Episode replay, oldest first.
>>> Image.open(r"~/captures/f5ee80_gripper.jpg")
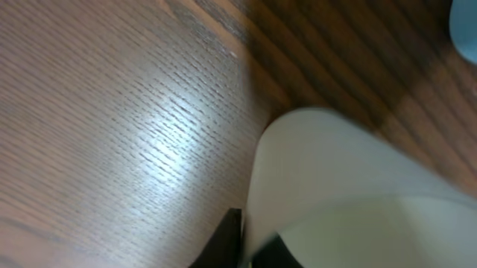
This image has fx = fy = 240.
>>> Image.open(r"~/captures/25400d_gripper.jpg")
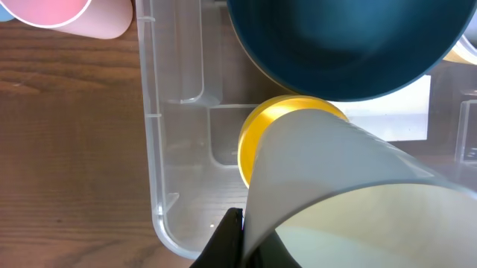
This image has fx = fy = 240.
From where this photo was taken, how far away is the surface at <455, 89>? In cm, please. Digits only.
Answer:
25.5
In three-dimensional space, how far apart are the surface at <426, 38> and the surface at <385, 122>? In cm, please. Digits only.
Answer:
10.7
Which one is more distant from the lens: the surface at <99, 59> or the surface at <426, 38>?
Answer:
surface at <99, 59>
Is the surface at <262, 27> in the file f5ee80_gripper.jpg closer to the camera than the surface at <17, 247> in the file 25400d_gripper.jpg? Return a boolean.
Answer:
true
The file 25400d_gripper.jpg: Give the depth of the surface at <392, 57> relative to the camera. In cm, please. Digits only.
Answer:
18.9
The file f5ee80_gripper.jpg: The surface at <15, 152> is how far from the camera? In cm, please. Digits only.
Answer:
15.2
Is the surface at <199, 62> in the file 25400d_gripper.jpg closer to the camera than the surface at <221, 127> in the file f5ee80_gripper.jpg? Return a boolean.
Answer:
false
